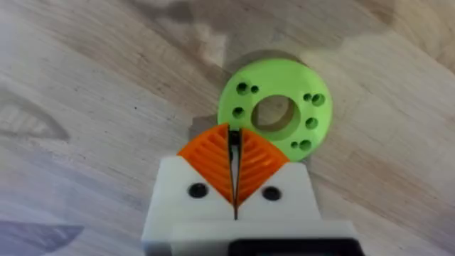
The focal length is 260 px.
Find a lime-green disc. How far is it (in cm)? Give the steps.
Location: (277, 77)
Edge pixels: (230, 78), (328, 128)
Span in the image = √((328 − 230)² + (128 − 78)²) = 110 px
True span ≈ 8.7 cm
Distance = focal length × true span / span in the image = 260 × 8.7 / 110 = 20.6 cm
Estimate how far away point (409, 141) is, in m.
0.23
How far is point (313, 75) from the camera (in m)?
0.19
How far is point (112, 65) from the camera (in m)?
0.20
